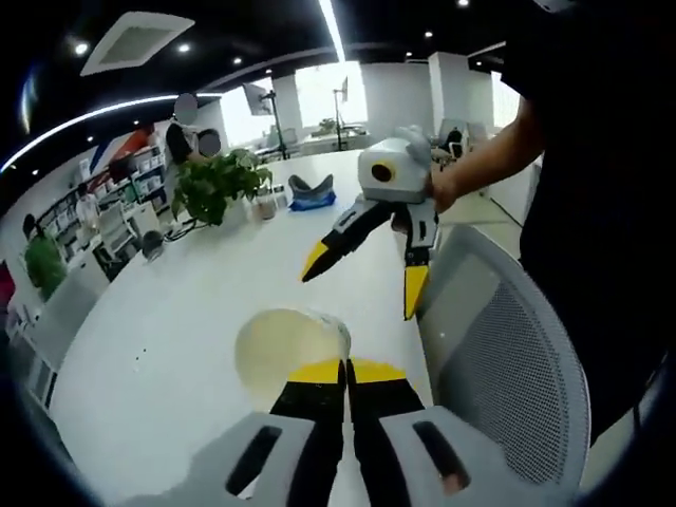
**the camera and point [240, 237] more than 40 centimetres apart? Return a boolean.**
true

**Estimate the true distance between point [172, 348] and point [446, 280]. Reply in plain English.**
approx 57.4 centimetres

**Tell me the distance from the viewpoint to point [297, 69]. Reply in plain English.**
Somewhere near 398.5 centimetres.

